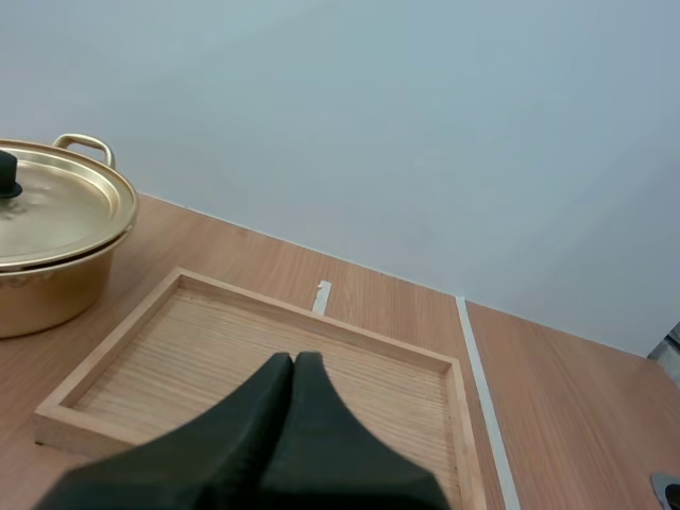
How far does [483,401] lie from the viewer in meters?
0.365

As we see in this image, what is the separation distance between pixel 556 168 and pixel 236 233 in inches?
14.06

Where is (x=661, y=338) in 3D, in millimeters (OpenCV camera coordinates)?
(398, 99, 510)

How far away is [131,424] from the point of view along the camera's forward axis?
241 mm

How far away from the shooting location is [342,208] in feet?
1.559

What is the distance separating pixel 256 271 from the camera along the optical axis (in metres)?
0.430

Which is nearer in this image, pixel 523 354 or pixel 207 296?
pixel 207 296

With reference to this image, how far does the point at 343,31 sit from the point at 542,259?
329 millimetres

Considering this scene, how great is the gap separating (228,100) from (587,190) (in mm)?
390

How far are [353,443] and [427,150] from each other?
404mm

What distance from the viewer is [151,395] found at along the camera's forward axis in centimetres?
26.1

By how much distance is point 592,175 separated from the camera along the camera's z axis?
0.426 metres

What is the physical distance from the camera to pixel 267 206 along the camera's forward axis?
0.484 meters

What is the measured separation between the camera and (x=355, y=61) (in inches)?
15.73

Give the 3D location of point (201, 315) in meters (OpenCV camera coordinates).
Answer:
(-0.116, 0.046, 0.336)

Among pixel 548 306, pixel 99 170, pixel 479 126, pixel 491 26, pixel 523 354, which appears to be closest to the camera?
pixel 99 170

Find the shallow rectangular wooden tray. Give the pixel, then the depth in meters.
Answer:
(320, 322), 0.355 meters

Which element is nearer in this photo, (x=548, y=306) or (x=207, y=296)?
(x=207, y=296)
